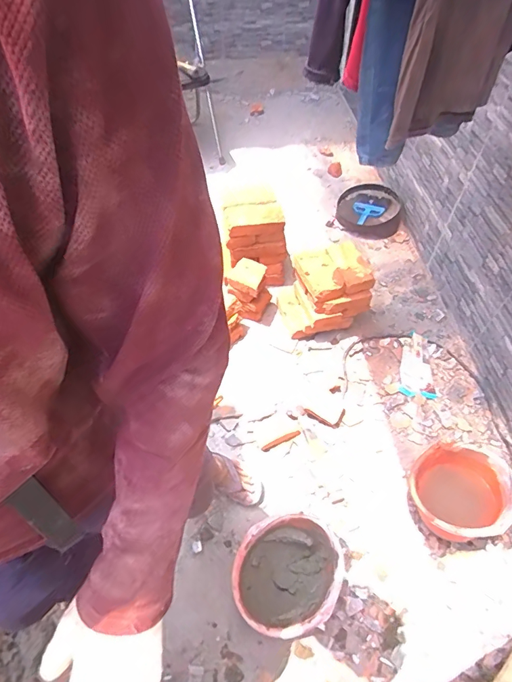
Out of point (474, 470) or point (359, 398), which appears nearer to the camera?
point (474, 470)

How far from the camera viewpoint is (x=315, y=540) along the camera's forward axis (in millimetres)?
1019

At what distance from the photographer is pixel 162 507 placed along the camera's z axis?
35.9 centimetres

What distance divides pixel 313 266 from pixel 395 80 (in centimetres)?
62.3

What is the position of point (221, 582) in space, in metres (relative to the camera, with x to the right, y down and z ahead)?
(-0.086, 0.611, 1.045)

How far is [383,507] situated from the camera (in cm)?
112.8

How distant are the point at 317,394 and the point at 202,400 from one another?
1045mm

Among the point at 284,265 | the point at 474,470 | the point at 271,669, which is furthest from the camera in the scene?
the point at 284,265

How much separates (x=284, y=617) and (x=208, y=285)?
3.001ft

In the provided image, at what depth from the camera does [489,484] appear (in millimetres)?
1025

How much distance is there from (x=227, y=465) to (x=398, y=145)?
884 millimetres

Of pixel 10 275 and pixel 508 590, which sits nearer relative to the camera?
pixel 10 275

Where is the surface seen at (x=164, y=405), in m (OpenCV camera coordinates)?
(-0.073, 0.052, 0.331)

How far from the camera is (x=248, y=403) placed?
1.331 metres

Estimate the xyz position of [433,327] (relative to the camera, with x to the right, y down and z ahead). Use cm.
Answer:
(63.3, -4.7, 147.6)

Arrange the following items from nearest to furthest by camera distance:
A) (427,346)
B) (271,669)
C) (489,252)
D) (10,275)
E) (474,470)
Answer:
(10,275), (271,669), (474,470), (489,252), (427,346)

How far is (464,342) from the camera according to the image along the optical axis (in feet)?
4.730

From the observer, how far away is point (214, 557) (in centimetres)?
107.7

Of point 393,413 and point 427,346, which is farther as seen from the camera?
point 427,346

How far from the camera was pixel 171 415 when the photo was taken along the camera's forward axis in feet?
1.090

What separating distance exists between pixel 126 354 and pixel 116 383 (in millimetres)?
35

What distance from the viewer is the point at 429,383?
53.29 inches

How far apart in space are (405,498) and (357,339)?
54.9cm
